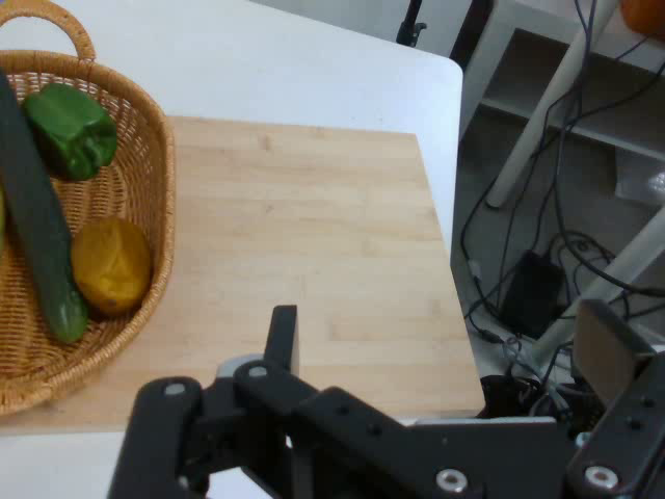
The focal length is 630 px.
viewer distance to the surface at x=276, y=472 (millimeters) = 134
depth of the surface at x=78, y=194 (millimeters) = 618
the basket at pixel x=147, y=177 compared to the surface at x=404, y=162, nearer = basket at pixel x=147, y=177
lens-to-surface at x=216, y=350 distance (millimeters) = 558
viewer distance to the surface at x=547, y=237 (millimeters) = 1588
the surface at x=630, y=205 observed depth (millimeters) = 1760
